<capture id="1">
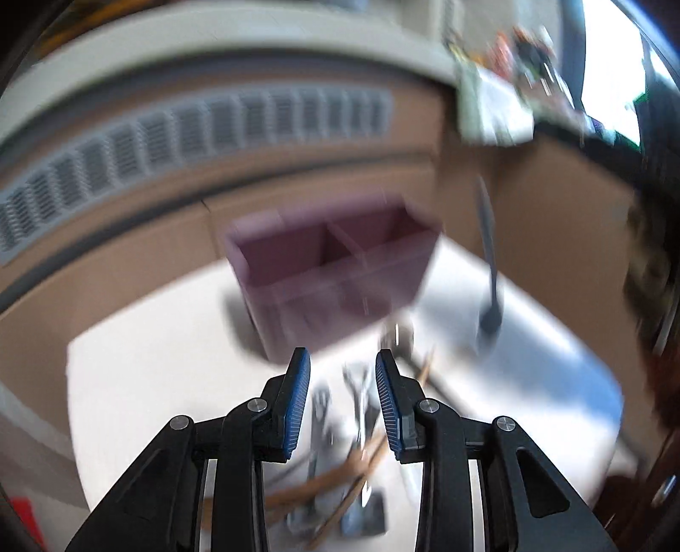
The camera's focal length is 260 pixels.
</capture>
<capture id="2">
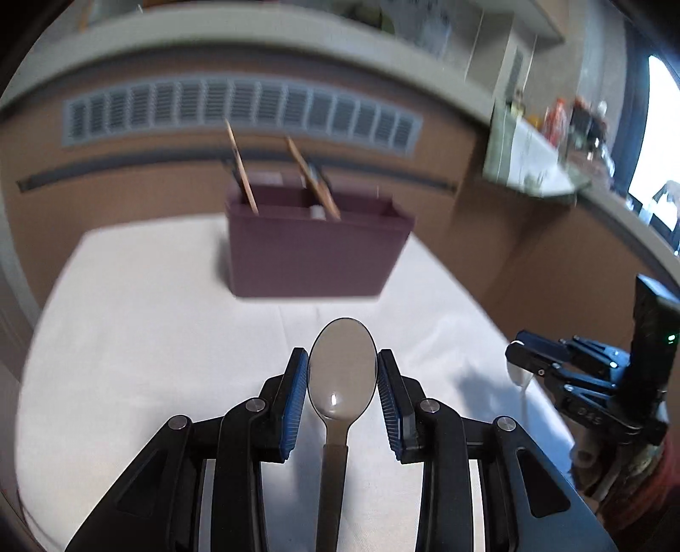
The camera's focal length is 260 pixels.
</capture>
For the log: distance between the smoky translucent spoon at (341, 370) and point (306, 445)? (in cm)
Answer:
9.6
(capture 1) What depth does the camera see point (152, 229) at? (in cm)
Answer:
24.4
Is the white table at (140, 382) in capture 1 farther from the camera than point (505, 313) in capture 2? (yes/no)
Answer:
No.
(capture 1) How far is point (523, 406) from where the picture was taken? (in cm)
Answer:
21.0
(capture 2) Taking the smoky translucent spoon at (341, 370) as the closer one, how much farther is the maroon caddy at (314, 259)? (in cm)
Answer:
13.3
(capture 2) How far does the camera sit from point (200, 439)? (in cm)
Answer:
6.2
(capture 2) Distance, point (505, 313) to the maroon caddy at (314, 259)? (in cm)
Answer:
84.0
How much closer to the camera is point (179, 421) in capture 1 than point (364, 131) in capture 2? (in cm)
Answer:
29.8
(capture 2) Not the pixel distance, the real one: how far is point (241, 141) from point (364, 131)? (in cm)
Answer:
19.1
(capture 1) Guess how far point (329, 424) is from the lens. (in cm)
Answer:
20.3
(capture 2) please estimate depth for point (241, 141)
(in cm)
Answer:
30.7
